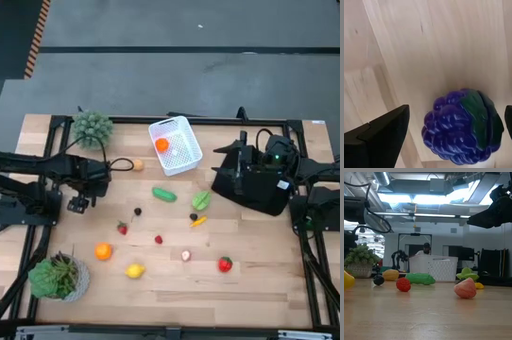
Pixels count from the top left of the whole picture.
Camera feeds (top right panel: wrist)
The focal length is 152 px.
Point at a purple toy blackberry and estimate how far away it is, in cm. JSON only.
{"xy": [462, 126], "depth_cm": 8.2}
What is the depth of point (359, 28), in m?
0.112
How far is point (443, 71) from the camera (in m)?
0.113
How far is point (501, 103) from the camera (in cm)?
11.5
